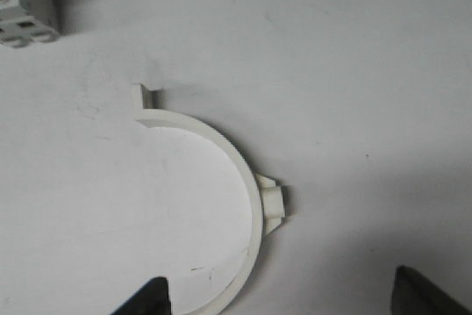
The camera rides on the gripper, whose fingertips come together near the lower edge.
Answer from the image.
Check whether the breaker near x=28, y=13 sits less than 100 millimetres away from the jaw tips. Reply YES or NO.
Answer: NO.
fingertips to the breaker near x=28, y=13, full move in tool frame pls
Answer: Left: 135 millimetres, then up: 76 millimetres, then forward: 147 millimetres.
